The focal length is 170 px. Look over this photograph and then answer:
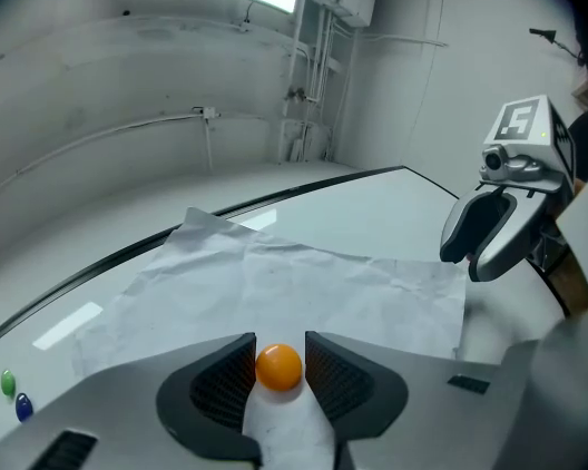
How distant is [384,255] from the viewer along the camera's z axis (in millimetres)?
203

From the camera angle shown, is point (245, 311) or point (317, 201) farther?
point (317, 201)

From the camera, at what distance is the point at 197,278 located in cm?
14.2

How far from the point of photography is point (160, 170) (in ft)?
3.802

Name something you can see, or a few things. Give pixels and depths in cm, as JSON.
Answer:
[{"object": "magnet", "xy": [278, 366], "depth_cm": 8.9}]

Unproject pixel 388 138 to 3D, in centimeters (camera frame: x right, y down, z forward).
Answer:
(118.9, -121.8, 185.9)

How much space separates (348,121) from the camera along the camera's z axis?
209.2 cm

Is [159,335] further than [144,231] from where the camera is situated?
No

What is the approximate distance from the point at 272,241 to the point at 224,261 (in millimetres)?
56

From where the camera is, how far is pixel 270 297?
0.140 meters

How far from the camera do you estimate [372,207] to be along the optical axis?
0.975 ft

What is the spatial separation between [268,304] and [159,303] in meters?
0.099

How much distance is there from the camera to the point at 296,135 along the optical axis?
1877 mm

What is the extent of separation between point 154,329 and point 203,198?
1.125 metres

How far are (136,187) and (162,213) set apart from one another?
610mm

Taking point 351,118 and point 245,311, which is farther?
point 351,118

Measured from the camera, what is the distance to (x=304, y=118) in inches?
71.06

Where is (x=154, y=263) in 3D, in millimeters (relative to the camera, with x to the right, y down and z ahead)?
(-150, 29, 145)
